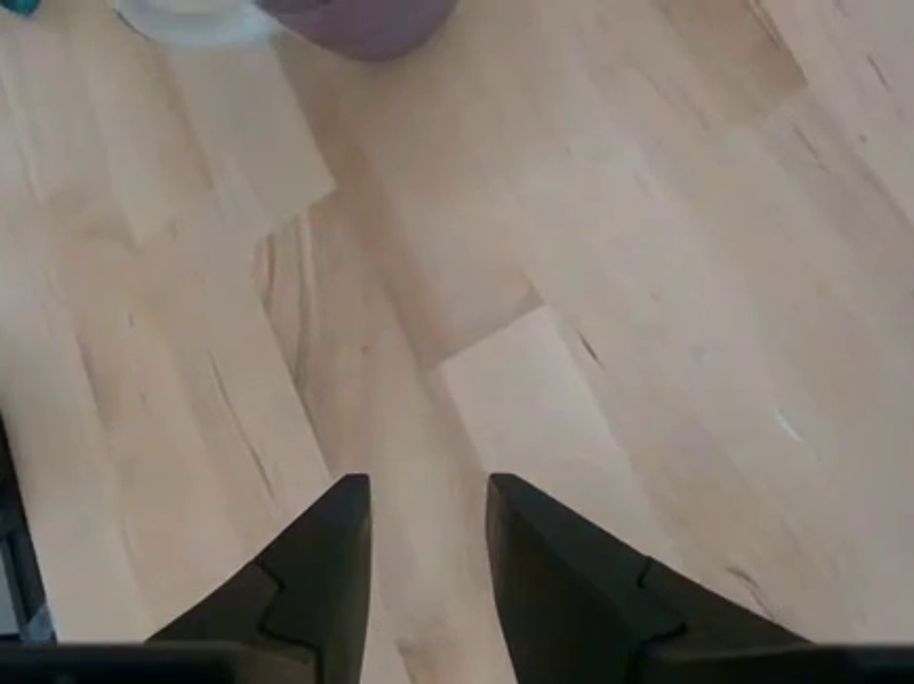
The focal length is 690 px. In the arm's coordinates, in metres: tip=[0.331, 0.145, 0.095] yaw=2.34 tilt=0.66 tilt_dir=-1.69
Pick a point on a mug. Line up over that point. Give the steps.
Mug: at (359, 38)
Spot straight below the gripper: (568, 490)
Error right in the image ≈ -0.060 m
Error up in the image ≈ 0.151 m
Image right, in the arm's axes = (cos(yaw), sin(yaw)) = (cos(2.34), sin(2.34)) = (-0.696, 0.718)
Image up, in the arm's axes = (-sin(yaw), cos(yaw)) = (-0.718, -0.696)
Move = error right × image right + error up × image up = -0.060 × (-0.696, 0.718) + 0.151 × (-0.718, -0.696) = (-0.067, -0.148) m
Goal = tip + move = (0.331, 0.145) + (-0.067, -0.148) = (0.264, -0.003) m
Length of the move = √((-0.067)² + (-0.148)²) = 0.162 m
Lined up before the move (within 0.02 m)? 0.162 ≥ 0.02, so no
